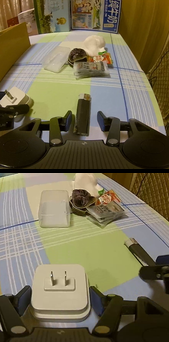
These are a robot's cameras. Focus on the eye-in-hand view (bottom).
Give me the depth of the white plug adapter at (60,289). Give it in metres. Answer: Somewhere near 0.130m.
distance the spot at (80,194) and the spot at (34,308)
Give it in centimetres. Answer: Roughly 23.5cm in a straight line.
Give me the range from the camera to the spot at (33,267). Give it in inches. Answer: I'd estimate 7.4in.
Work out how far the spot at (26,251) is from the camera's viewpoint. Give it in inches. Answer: Its depth is about 8.0in.
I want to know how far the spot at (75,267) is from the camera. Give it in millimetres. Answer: Its depth is about 153mm.
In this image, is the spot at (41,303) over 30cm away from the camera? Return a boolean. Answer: False
